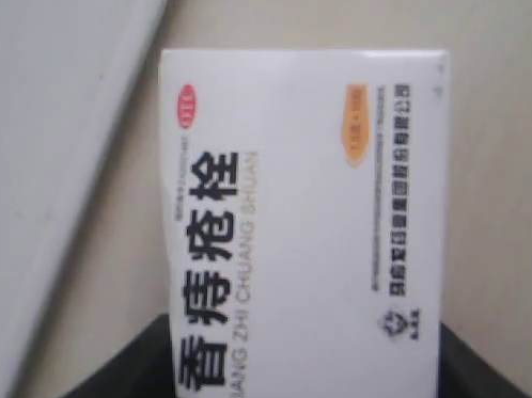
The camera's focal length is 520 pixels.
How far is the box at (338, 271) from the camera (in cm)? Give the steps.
True size ≈ 4.5 cm
Edges: (170, 271), (442, 271)
Size in the image = 442 − 170 = 272 px
Distance from the camera = focal length × true size ÷ size in the image = 520 × 4.5 ÷ 272 = 8.6 cm
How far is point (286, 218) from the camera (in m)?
0.088
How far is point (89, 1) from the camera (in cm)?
14.3
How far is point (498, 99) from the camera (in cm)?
12.4
